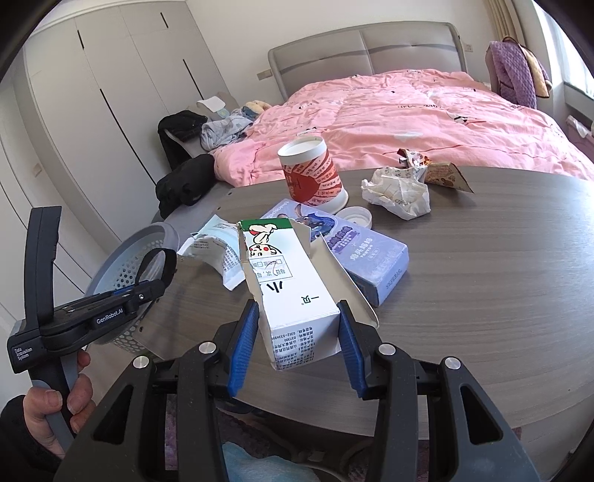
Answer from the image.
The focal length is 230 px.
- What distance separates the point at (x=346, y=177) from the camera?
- 30.6 centimetres.
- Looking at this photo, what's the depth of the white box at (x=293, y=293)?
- 11.2 centimetres.
